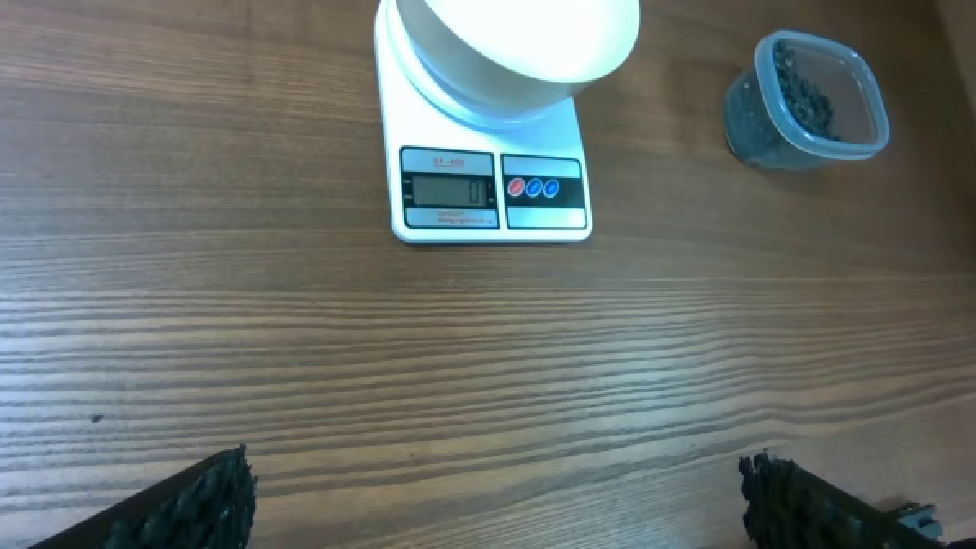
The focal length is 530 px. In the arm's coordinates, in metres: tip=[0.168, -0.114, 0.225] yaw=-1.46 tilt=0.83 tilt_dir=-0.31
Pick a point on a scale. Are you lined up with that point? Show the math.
Scale: at (486, 188)
Where the gripper would land, going straight down: (341, 457)
Offset right in the picture ≈ 0.078 m
Offset up in the picture ≈ 0.179 m
Picture right, in the arm's axes = (cos(yaw), sin(yaw)) = (cos(-1.46), sin(-1.46)) = (0.111, -0.994)
Picture up, in the arm's axes = (-sin(yaw), cos(yaw)) = (0.994, 0.111)
Move = offset right × picture right + offset up × picture up = 0.078 × (0.111, -0.994) + 0.179 × (0.994, 0.111) = (0.187, -0.058) m
Goal = tip + move = (0.168, -0.114) + (0.187, -0.058) = (0.355, -0.172) m
Distance to move = √(0.187² + (-0.058)²) = 0.196 m
Lined up (within 0.02 m)? 0.196 ≥ 0.02, so no
